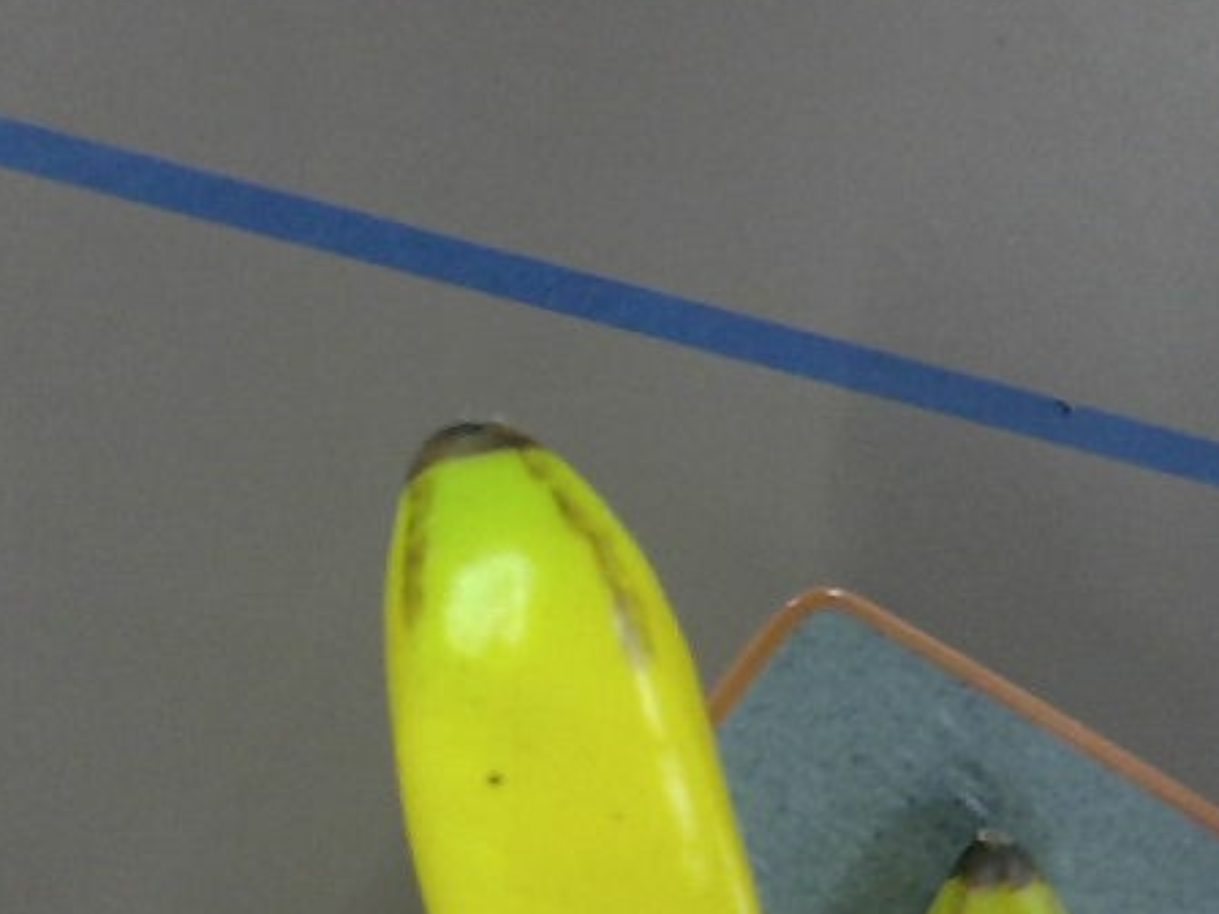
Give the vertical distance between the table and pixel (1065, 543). about 0.0 inches
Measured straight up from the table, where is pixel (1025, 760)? about 2.3 inches
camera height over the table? about 10.3 inches
